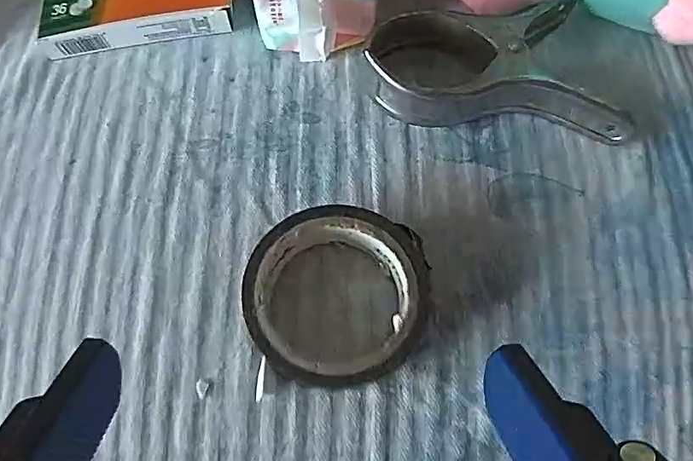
- Tearing strips off a print of this image starting at its bottom, which of the black tape roll or the metal clip is torn away first?
- The black tape roll.
- Which way, left or right, is the correct direction to pan the camera to centre the metal clip?
- Right.
- If someone said the black tape roll is to the right of the metal clip in this photo, would they be right?
- No.
- Cutting away the image from the bottom up, is the metal clip gone before the black tape roll?
- No.
